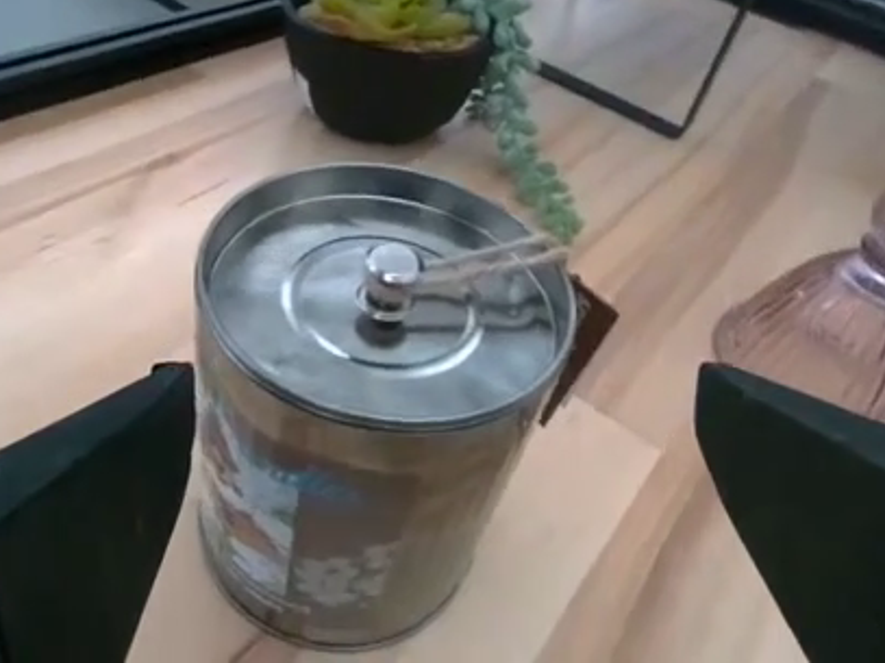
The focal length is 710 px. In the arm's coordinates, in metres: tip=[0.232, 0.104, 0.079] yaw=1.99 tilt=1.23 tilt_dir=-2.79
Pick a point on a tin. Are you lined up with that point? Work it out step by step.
Tin: at (383, 403)
Spot straight below the gripper: (395, 567)
Error right in the picture ≈ -0.010 m
Error up in the picture ≈ 0.010 m
Picture right, in the arm's axes = (cos(yaw), sin(yaw)) = (cos(1.99), sin(1.99)) = (-0.407, 0.913)
Picture up, in the arm's axes = (-sin(yaw), cos(yaw)) = (-0.913, -0.407)
Move = error right × picture right + error up × picture up = -0.010 × (-0.407, 0.913) + 0.010 × (-0.913, -0.407) = (-0.005, -0.013) m
Goal = tip + move = (0.232, 0.104) + (-0.005, -0.013) = (0.227, 0.091) m
Length of the move = √((-0.005)² + (-0.013)²) = 0.014 m
Lined up (within 0.02 m)? 0.014 < 0.02, so yes
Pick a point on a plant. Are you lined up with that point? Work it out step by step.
Plant: at (396, 11)
Spot straight below the gripper: (395, 567)
Error right in the picture ≈ -0.005 m
Error up in the picture ≈ 0.225 m
Picture right, in the arm's axes = (cos(yaw), sin(yaw)) = (cos(1.99), sin(1.99)) = (-0.407, 0.913)
Picture up, in the arm's axes = (-sin(yaw), cos(yaw)) = (-0.913, -0.407)
Move = error right × picture right + error up × picture up = -0.005 × (-0.407, 0.913) + 0.225 × (-0.913, -0.407) = (-0.203, -0.096) m
Goal = tip + move = (0.232, 0.104) + (-0.203, -0.096) = (0.029, 0.008) m
Length of the move = √((-0.203)² + (-0.096)²) = 0.225 m
Lined up (within 0.02 m)? 0.225 ≥ 0.02, so no
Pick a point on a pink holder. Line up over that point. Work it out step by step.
Pink holder: at (831, 294)
Spot straight below the gripper: (395, 567)
Error right in the picture ≈ 0.154 m
Error up in the picture ≈ 0.112 m
Picture right, in the arm's axes = (cos(yaw), sin(yaw)) = (cos(1.99), sin(1.99)) = (-0.407, 0.913)
Picture up, in the arm's axes = (-sin(yaw), cos(yaw)) = (-0.913, -0.407)
Move = error right × picture right + error up × picture up = 0.154 × (-0.407, 0.913) + 0.112 × (-0.913, -0.407) = (-0.165, 0.095) m
Goal = tip + move = (0.232, 0.104) + (-0.165, 0.095) = (0.067, 0.199) m
Length of the move = √((-0.165)² + 0.095²) = 0.190 m
Lined up before the move (within 0.02 m)? 0.190 ≥ 0.02, so no
